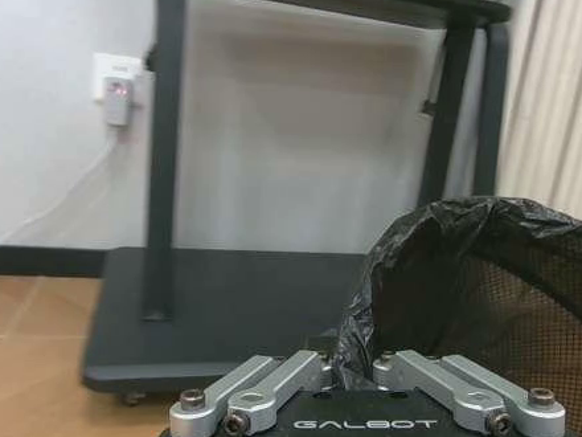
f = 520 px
Determine the distance from pixel (160, 182) to pixel (573, 404).
(A) 15 cm
(B) 118 cm
(C) 30 cm
(D) 60 cm

D

Determine the distance from pixel (20, 194) to pixel (245, 137).
(A) 70 cm
(B) 43 cm
(C) 114 cm

B

Determine the distance from pixel (423, 160) to pixel (238, 170).
(A) 10 cm
(B) 37 cm
(C) 5 cm
(D) 20 cm

B

